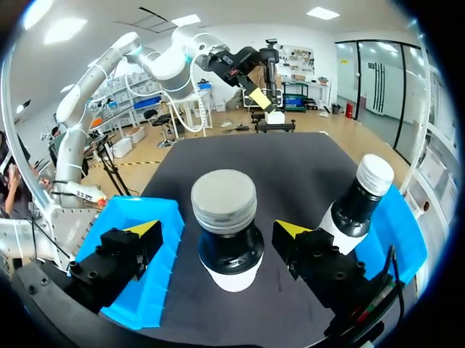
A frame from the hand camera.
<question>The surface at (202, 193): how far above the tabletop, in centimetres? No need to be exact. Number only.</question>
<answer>20</answer>
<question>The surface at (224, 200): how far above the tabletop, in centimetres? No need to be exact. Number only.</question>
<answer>20</answer>
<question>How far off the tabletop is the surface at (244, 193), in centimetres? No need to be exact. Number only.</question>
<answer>20</answer>
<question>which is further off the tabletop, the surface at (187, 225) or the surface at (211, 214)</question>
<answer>surface at (211, 214)</answer>
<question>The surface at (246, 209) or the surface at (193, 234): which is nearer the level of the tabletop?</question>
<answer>surface at (193, 234)</answer>
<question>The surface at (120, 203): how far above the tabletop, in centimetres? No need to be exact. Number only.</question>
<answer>6</answer>
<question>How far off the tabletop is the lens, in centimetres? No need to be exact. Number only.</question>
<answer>26</answer>
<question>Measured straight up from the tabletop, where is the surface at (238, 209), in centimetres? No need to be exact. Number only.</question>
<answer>20</answer>
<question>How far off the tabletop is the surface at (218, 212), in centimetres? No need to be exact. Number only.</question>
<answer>20</answer>
